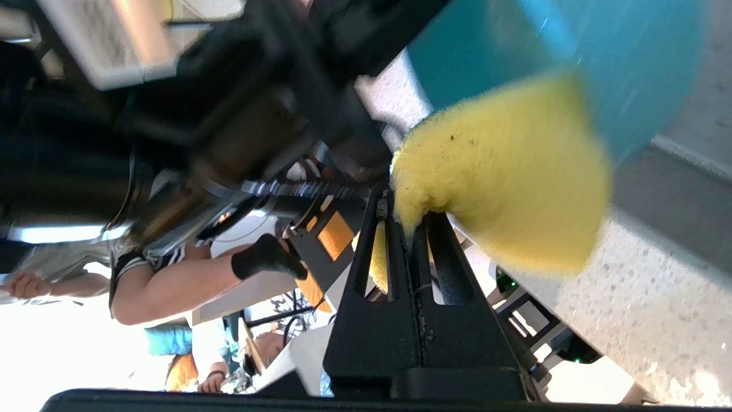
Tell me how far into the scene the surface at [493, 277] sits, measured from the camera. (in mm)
The depth is 1106 millimetres.
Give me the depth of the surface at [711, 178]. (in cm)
The camera is 35.9 centimetres from the surface at [711, 178].
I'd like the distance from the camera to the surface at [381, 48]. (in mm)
It's roughly 161 millimetres from the lens.
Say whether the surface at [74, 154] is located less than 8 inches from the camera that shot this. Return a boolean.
True
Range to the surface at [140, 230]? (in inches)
7.1 inches, roughly.
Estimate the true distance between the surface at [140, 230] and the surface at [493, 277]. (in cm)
Just about 106.9 centimetres.
